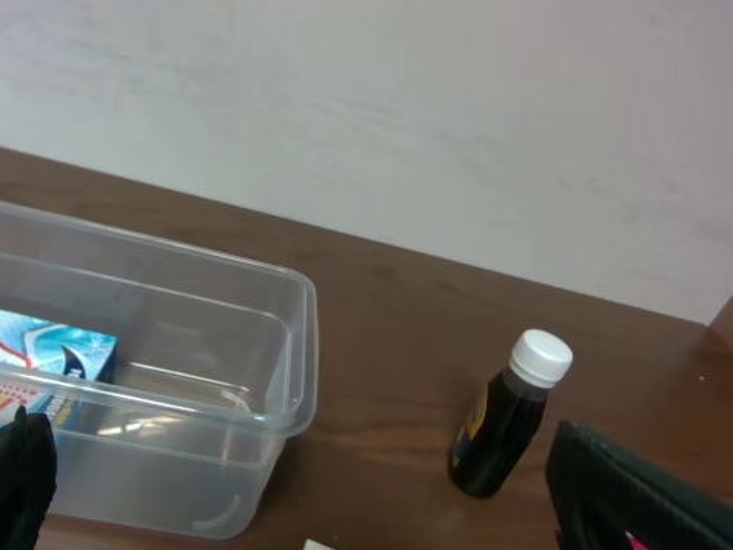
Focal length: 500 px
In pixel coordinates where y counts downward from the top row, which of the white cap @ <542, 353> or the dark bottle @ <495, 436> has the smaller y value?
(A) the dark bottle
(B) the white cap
B
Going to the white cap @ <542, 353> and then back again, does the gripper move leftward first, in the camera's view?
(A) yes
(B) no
B
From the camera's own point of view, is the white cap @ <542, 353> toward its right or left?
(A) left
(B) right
B
